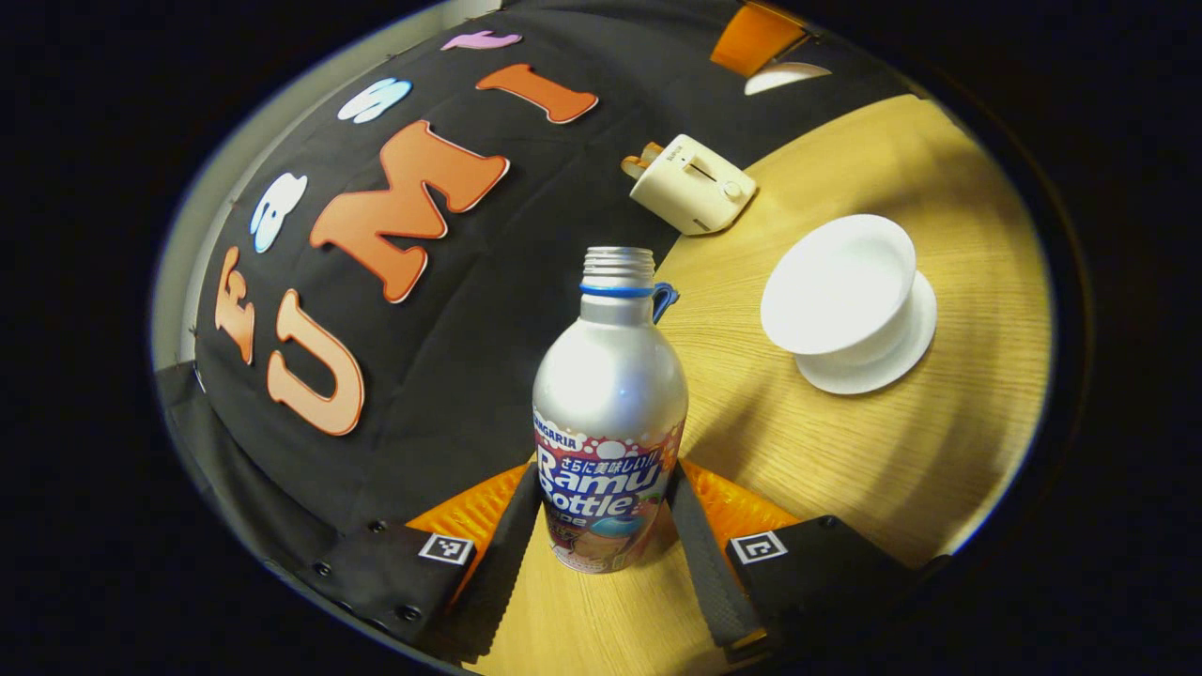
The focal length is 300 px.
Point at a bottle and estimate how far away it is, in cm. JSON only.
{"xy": [611, 392], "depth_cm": 9.2}
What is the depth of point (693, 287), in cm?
37.7
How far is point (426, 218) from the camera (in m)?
0.43
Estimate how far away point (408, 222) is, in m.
0.42
